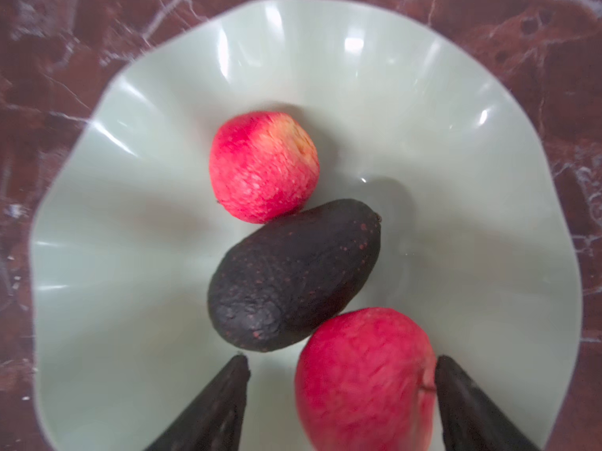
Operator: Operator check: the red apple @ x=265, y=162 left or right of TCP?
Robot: Left, judging by the image.
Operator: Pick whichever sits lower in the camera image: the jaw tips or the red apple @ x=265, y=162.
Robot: In the camera image, the jaw tips appear lower than the red apple @ x=265, y=162.
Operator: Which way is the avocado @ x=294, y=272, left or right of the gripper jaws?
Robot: Left for the avocado @ x=294, y=272.
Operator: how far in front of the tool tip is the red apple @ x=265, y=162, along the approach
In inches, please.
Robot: Roughly 2.3 inches ahead of the tips.
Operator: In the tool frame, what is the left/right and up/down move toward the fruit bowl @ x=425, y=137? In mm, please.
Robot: It's 45 millimeters to the right and 60 millimeters up in the gripper's frame.
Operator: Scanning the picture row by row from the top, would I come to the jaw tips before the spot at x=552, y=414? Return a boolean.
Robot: True.
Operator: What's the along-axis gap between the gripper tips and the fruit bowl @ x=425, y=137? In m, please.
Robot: About 0.072 meters, forward only.
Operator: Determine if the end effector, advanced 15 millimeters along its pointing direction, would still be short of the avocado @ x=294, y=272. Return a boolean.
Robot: true
